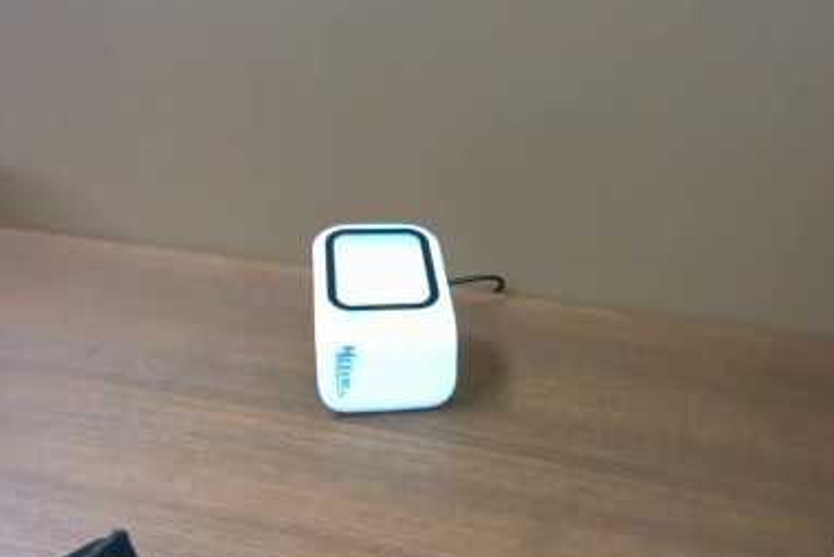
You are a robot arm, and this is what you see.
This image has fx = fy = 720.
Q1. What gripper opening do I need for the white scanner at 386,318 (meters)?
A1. 0.09m.

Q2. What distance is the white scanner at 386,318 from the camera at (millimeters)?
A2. 448mm.

